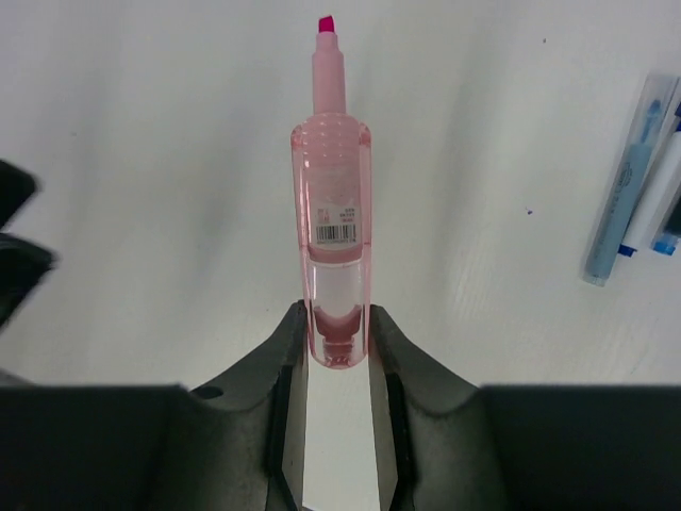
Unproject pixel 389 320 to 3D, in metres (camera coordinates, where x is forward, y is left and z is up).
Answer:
(0.121, -0.013, -0.018)

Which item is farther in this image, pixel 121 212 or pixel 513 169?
pixel 121 212

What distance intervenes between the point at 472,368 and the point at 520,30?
0.669 feet

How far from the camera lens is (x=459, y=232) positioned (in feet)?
0.838

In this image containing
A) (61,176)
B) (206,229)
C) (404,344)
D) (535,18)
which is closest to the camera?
(404,344)

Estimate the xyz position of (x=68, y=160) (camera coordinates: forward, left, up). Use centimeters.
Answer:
(30.8, 20.6, 7.5)

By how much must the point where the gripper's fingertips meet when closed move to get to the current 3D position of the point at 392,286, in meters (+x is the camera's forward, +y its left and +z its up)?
(0.117, -0.032, 0.002)

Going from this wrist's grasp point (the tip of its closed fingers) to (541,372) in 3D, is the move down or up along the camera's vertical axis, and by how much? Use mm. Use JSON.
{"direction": "down", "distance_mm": 49}

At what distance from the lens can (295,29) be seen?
0.267 meters

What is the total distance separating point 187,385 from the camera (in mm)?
300

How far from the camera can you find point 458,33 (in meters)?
0.248

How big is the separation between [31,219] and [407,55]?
30.3 cm

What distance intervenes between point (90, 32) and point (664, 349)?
1.409 ft

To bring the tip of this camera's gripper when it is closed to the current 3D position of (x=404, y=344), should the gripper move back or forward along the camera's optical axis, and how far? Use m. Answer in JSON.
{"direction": "back", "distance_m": 0.046}

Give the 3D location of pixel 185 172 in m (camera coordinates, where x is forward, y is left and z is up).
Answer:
(0.289, 0.111, 0.061)

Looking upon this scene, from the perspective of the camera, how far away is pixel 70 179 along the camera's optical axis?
12.15 inches

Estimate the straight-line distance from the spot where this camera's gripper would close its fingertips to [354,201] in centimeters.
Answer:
4.0

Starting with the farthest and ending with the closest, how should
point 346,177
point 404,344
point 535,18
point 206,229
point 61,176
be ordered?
point 61,176 → point 206,229 → point 535,18 → point 346,177 → point 404,344

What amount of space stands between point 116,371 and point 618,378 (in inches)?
13.45

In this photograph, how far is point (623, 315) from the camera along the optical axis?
240mm

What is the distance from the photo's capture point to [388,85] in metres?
0.258

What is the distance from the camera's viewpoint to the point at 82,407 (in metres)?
0.033

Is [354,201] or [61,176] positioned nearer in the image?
[354,201]

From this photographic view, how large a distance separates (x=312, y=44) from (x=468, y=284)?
182 mm

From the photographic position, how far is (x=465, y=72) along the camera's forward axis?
24.8cm

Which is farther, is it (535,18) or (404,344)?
(535,18)
